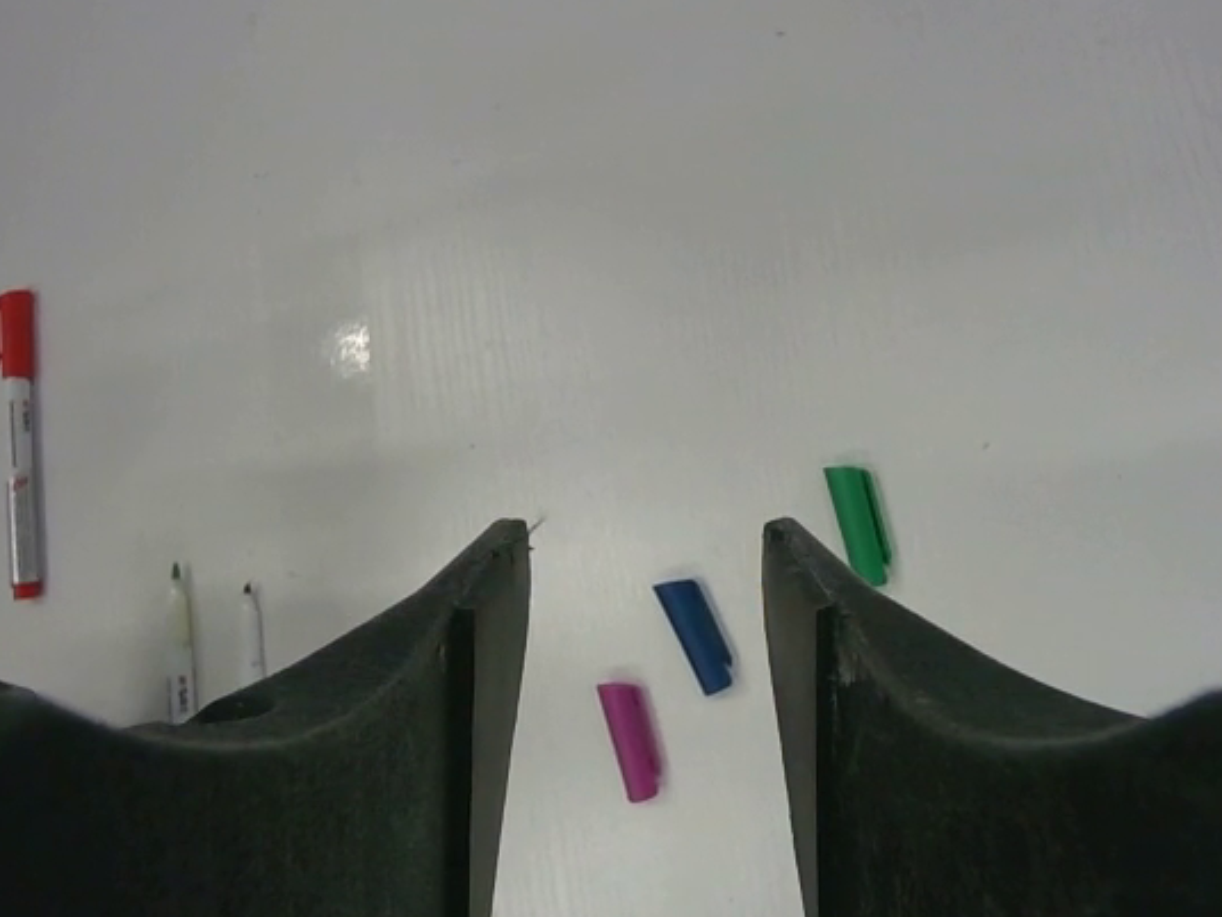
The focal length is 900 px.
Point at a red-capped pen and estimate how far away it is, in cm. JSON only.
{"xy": [14, 352], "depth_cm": 40.6}
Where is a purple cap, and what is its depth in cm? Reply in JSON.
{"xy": [623, 699], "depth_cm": 31.4}
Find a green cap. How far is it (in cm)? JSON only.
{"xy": [851, 487], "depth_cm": 29.7}
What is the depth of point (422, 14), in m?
0.365
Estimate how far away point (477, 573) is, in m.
0.116
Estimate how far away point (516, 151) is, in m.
0.349
